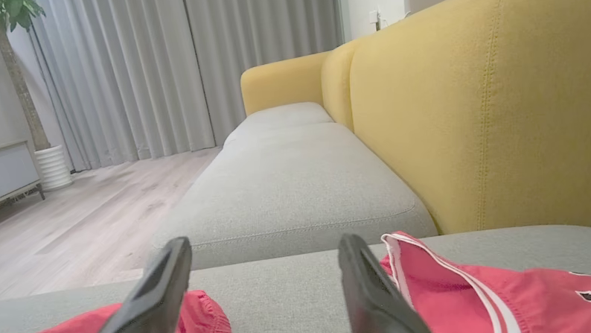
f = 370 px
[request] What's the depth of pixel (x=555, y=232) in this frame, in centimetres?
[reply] 46.7 centimetres
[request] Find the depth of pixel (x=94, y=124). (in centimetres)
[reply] 383.8 centimetres
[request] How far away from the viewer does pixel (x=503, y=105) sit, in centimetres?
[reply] 55.3 centimetres
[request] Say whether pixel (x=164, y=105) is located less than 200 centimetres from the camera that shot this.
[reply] no
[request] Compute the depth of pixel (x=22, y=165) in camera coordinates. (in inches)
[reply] 105.4 inches
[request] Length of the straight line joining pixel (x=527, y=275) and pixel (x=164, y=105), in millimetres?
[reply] 3930 millimetres
